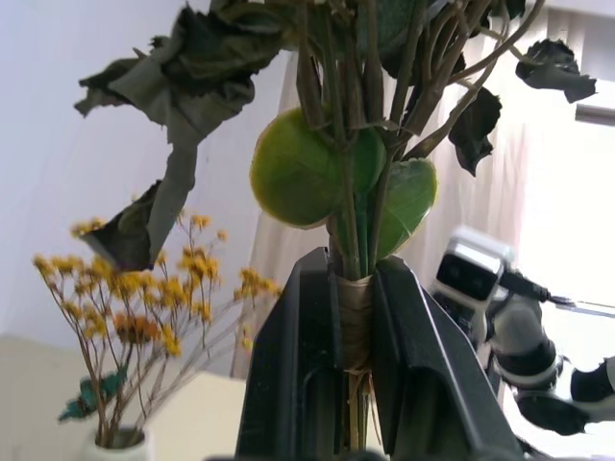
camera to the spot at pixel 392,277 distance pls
7.6 cm
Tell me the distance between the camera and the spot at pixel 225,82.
7.9 cm
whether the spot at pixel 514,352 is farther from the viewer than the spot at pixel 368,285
Yep
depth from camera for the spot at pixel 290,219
8.0 cm
